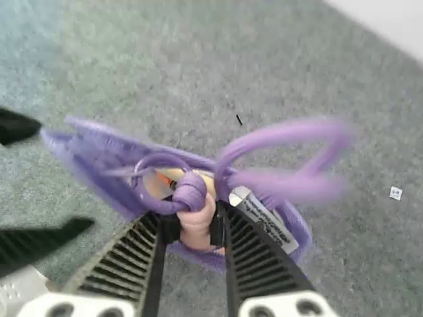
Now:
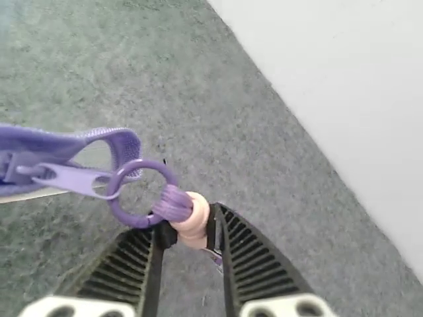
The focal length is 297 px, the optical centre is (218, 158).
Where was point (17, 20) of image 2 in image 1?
[78, 40]
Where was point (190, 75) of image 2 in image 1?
[236, 27]
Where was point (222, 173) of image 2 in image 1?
[296, 110]
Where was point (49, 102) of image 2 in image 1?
[128, 98]
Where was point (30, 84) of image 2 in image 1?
[108, 89]
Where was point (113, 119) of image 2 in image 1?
[181, 95]
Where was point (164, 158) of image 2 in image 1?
[236, 114]
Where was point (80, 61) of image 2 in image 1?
[138, 54]
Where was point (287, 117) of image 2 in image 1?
[351, 30]
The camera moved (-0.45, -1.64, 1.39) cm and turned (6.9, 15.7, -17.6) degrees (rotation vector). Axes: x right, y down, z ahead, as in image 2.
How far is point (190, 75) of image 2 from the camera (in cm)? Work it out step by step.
Match in image 1: (236, 27)
Lens distortion: small
Without the rotation = (236, 27) rotated by (-6.9, -15.7, 17.6) degrees = (188, 66)
Shift in y = 66 - 75 = -9 px, too small to triangulate
Estimated depth ≈ 40.8 cm
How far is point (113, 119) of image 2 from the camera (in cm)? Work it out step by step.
Match in image 1: (181, 95)
Lens distortion: small
Without the rotation = (181, 95) rotated by (-6.9, -15.7, 17.6) degrees = (113, 107)
Shift in y = 107 - 119 = -12 px
Pixels from centre = 107 - 158 = -51 px
Depth = (focal length × move down - pixels from centre × move ahead) / shift = (297 × (-1.64) - (-51) × 1.39) / (-12) = (-487.08 - (-70.89)) / (-12) = -416.19 / (-12) = 34.7 cm
